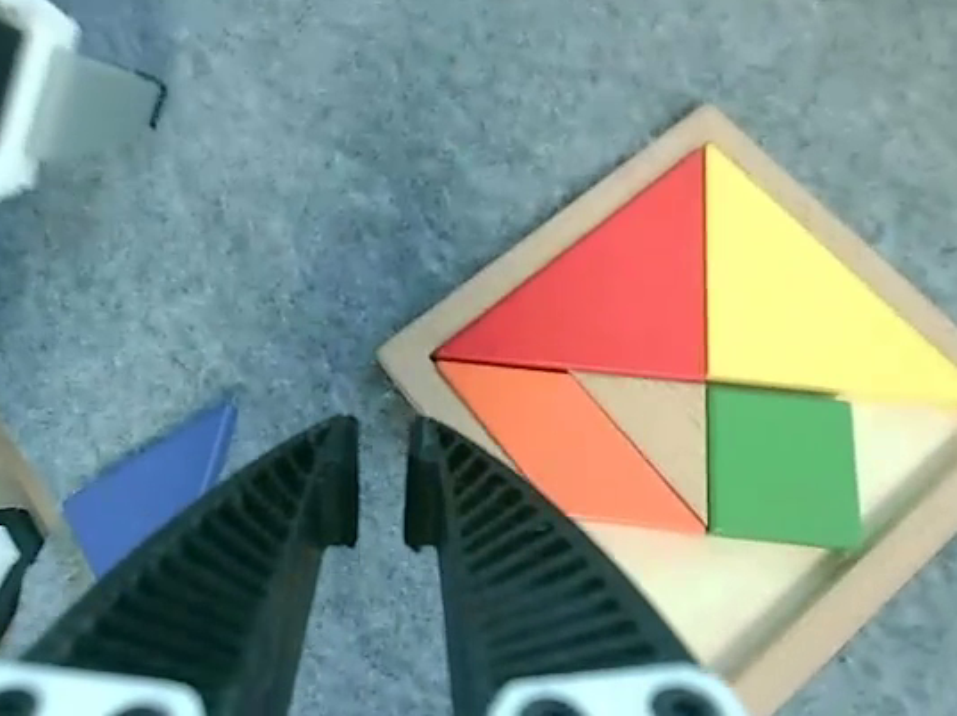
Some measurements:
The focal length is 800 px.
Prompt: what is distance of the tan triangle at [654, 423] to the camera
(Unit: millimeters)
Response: around 199 millimeters

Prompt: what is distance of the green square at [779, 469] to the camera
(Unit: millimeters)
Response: around 194 millimeters

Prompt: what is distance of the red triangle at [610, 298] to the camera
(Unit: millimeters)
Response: around 210 millimeters

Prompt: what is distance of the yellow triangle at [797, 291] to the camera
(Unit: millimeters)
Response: around 209 millimeters

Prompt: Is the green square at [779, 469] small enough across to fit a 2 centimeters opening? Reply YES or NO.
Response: NO

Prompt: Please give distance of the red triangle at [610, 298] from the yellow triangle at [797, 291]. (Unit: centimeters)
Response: around 4.8 centimeters

